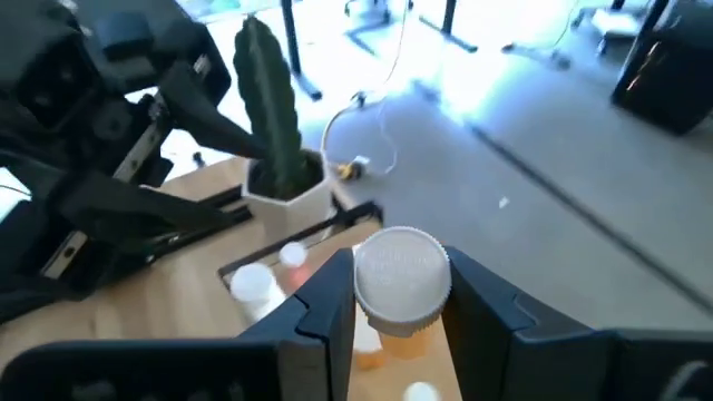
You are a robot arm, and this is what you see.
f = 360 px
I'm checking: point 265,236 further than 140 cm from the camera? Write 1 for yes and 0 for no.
0

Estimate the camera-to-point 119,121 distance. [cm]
It's roughly 21.5 cm from the lens.

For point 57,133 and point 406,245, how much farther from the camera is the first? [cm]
About 9.6 cm further away.

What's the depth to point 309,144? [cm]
Looks like 211.8 cm.

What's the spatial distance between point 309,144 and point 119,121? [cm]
It comes to 193.1 cm.

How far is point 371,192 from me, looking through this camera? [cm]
It's roughly 187.0 cm from the lens.

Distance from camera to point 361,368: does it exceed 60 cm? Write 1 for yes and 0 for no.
0

